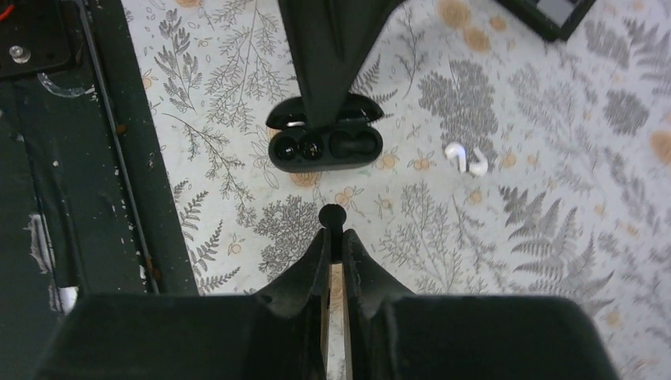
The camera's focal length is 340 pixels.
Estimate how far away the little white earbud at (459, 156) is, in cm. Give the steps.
Physical size ≈ 2.7 cm
Edges: (448, 144), (466, 164)
Apparent size = sqrt((466 - 448)^2 + (164 - 144)^2) = 27 px
Distance from the camera = focal length * physical size / apparent size = 340 * 2.7 / 27 = 34.0 cm
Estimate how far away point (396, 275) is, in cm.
30.8
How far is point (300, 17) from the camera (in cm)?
16.2
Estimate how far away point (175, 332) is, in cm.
3.2
